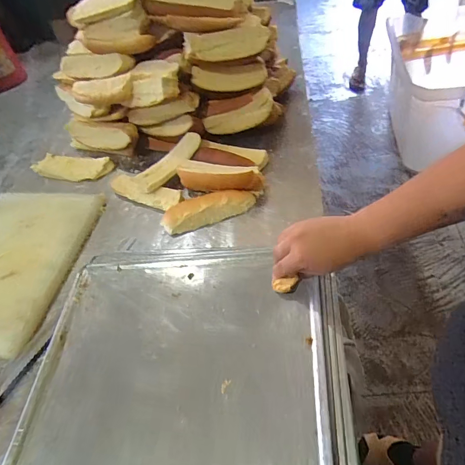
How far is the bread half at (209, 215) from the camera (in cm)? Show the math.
Opposite edges: (161, 224), (253, 194)
Real span ≈ 16.7 cm
Apparent span = √((253 - 161)² + (224 - 194)²) = 97 px
Focal length ≈ 360 px
Distance from the camera = focal length × real span / apparent span = 360 × 16.7 / 97 = 62.0 cm
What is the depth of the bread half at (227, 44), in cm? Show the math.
Opposite edges: (183, 49), (269, 39)
Real span ≈ 15.7 cm
Apparent span = √((269 - 183)² + (49 - 39)²) = 87 px
Distance from the camera = focal length × real span / apparent span = 360 × 15.7 / 87 = 65.0 cm
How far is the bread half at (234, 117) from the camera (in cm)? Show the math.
Opposite edges: (206, 131), (272, 97)
Real span ≈ 14.8 cm
Apparent span = √((272 - 206)² + (131 - 97)²) = 74 px
Distance from the camera = focal length × real span / apparent span = 360 × 14.8 / 74 = 72.0 cm
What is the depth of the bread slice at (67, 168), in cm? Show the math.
Opposite edges: (30, 166), (112, 170)
Real span ≈ 16.5 cm
Apparent span = √((112 - 30)² + (170 - 166)²) = 82 px
Distance from the camera = focal length × real span / apparent span = 360 × 16.5 / 82 = 72.4 cm
